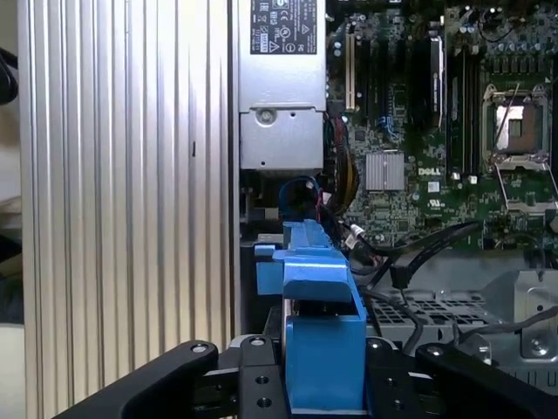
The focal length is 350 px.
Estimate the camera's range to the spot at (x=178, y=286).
16.9 in
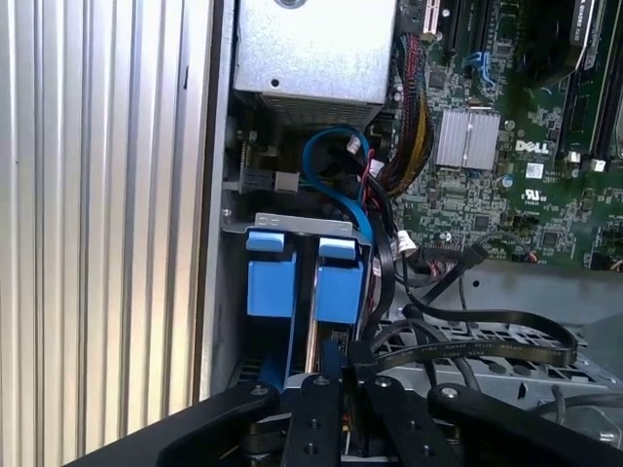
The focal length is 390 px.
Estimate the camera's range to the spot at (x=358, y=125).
8.4 in
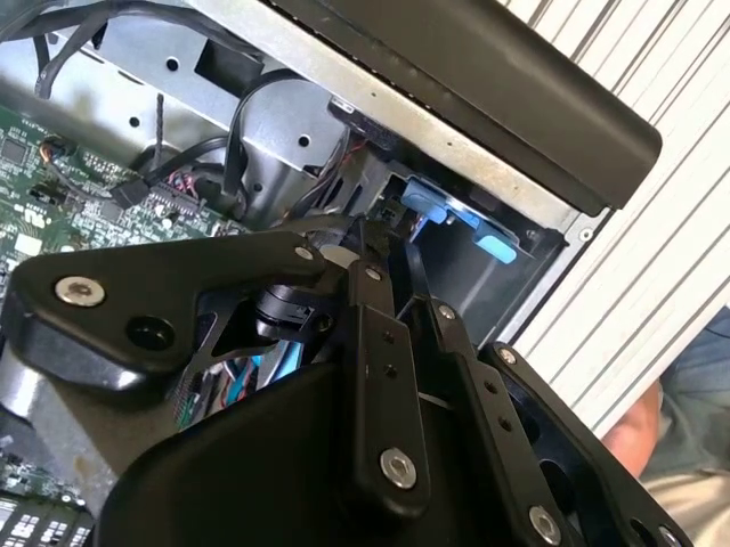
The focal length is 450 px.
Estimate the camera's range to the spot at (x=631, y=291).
14.7 in
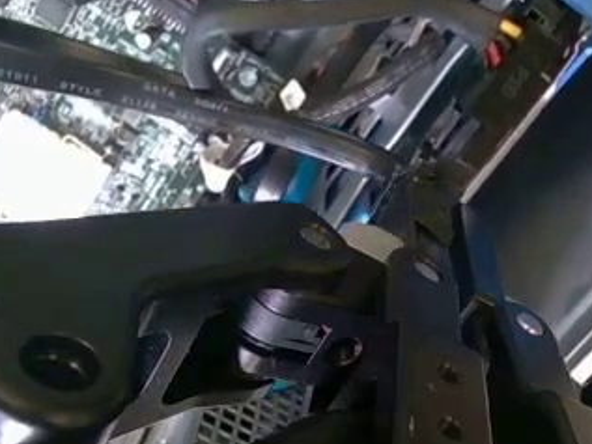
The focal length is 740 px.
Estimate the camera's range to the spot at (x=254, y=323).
4.1 in
